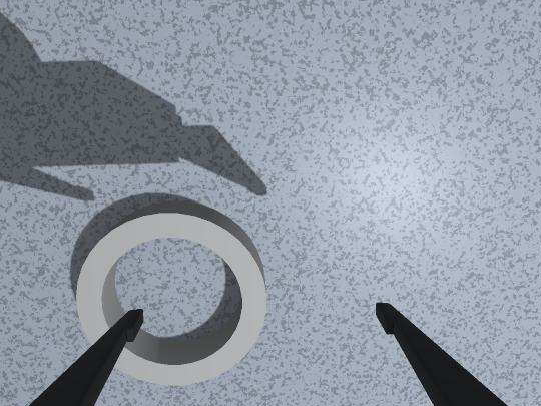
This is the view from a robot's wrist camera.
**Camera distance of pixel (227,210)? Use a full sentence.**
Relative to the camera, pixel (227,210) sits at a depth of 249 millimeters.

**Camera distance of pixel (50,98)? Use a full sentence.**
Relative to the camera, pixel (50,98) sits at a depth of 228 millimeters.

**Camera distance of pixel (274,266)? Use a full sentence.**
Relative to the camera, pixel (274,266) sits at a depth of 259 millimeters.

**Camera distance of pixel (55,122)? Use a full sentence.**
Relative to the camera, pixel (55,122) sits at a depth of 232 millimeters.

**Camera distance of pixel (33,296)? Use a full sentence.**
Relative to the camera, pixel (33,296) sits at a depth of 257 millimeters.

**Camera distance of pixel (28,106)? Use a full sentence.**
Relative to the camera, pixel (28,106) sits at a depth of 229 millimeters.

